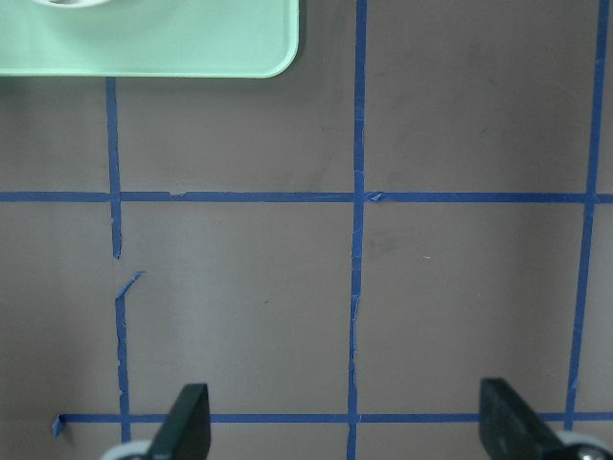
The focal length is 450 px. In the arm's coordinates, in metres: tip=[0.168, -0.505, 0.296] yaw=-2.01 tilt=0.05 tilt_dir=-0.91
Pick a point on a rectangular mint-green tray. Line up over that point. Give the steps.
Rectangular mint-green tray: at (243, 38)
Spot straight below the gripper: (317, 270)
Offset right in the image: about -0.066 m
Offset up in the image: about 0.224 m
Image right, in the arm's axes = (cos(yaw), sin(yaw)) = (cos(-2.01), sin(-2.01)) = (-0.425, -0.905)
Image up, in the arm's axes = (-sin(yaw), cos(yaw)) = (0.905, -0.425)
Move = offset right * image right + offset up * image up = -0.066 * (-0.425, -0.905) + 0.224 * (0.905, -0.425) = (0.231, -0.035) m
Target = tip + move = (0.168, -0.505) + (0.231, -0.035) = (0.399, -0.540) m
Distance to move = sqrt(0.231^2 + (-0.035)^2) = 0.234 m
Lined up before moving (within 0.02 m)? 0.234 >= 0.02, so no
